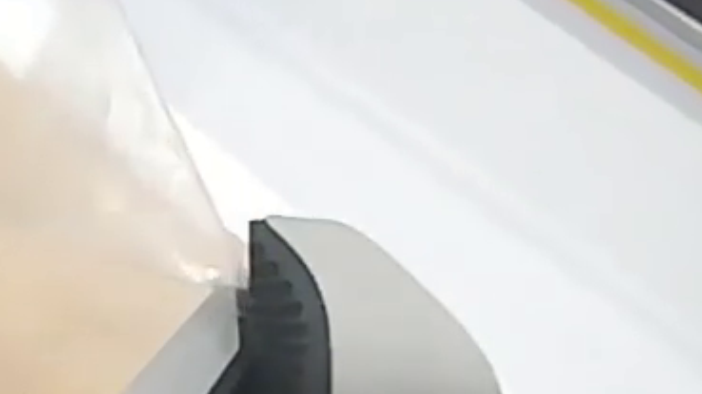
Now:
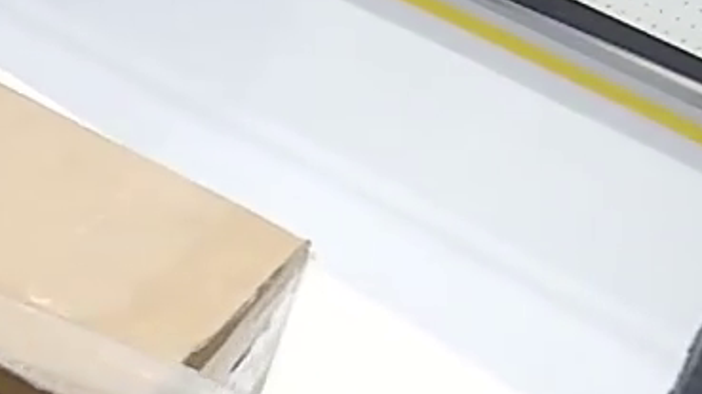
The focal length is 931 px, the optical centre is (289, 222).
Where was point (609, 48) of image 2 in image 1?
[660, 3]
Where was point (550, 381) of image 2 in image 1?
[562, 355]
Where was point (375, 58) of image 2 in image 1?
out of view
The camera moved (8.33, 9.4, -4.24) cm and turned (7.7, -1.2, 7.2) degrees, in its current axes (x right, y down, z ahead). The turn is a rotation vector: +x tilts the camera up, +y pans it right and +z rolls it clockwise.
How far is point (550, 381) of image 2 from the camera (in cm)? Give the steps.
Same point in image 1: (562, 355)
Lens distortion: small
With the camera's turn undone = (562, 355) rotated by (-7.7, 1.2, -7.2) degrees = (614, 449)
Parallax in y = 449 − 381 = 68 px
Pixels from centre = 449 − 222 = 227 px
Depth = (focal length × move down − pixels from centre × move ahead) ÷ parallax = (931 × 9.4 − 227 × (-4.24)) ÷ 68 = (8751.4 − (-962.48)) ÷ 68 = 9713.88 ÷ 68 = 142.9 cm
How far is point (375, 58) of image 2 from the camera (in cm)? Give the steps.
Same point in image 1: out of view, so can't triangulate
Depth ≈ 201.6 cm
